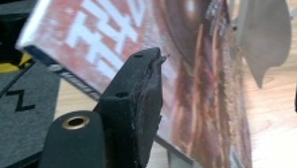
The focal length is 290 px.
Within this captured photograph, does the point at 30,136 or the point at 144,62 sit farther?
the point at 30,136

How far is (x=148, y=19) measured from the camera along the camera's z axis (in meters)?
0.17

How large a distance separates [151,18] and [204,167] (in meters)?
0.10

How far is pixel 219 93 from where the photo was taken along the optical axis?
0.892ft

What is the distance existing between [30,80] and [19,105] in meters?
0.12

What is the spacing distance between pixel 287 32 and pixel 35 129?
1.00m

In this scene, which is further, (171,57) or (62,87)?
(62,87)

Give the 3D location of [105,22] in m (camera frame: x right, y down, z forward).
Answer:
(-0.019, -0.029, 0.138)

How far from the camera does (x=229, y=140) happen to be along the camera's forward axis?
263 millimetres

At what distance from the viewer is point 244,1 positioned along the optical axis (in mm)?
317

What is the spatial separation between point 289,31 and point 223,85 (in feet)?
0.28

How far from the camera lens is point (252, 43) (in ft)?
1.09

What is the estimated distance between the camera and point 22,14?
56.35 inches

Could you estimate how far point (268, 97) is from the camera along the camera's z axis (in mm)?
352

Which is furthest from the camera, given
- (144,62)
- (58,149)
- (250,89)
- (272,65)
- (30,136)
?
(30,136)

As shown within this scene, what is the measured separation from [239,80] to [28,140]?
2.919ft

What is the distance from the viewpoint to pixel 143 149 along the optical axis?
8.1cm

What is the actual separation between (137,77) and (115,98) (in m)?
0.01

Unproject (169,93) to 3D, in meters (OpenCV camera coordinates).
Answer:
(0.014, 0.006, 0.183)

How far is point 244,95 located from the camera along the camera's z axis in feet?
1.18

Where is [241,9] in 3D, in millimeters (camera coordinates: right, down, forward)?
(109, -87, 327)

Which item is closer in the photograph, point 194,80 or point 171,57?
point 171,57

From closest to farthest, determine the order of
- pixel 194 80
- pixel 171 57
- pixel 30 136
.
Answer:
pixel 171 57 → pixel 194 80 → pixel 30 136
